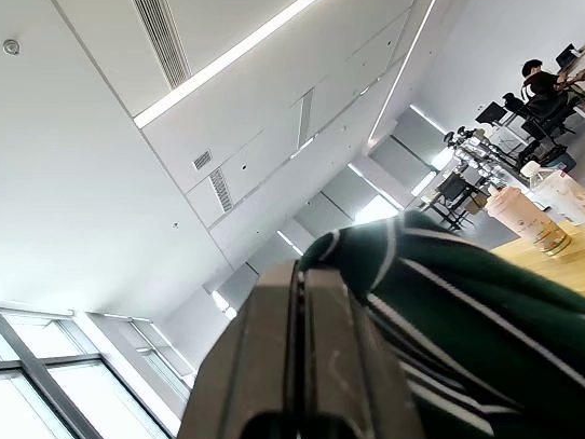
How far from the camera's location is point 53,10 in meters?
1.441

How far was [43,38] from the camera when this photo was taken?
1.482 metres

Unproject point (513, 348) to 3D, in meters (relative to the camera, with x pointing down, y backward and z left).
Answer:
(0.027, -0.068, -0.047)

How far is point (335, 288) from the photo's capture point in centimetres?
7.1

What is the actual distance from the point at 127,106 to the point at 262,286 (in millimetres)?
2239

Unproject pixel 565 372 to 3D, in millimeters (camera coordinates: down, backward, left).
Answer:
(30, -63, -54)

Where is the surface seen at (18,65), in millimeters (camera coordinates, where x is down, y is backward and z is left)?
(-688, -1481, 1221)

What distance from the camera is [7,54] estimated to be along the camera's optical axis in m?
1.428

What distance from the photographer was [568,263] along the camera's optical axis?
2.175ft

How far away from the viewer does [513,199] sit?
0.764 meters

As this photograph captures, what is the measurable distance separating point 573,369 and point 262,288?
6.4cm

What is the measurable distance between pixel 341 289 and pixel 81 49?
2.029m

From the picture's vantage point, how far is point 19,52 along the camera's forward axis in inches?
57.26

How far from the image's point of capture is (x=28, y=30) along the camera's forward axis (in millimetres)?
1426

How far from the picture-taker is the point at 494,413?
0.066 metres
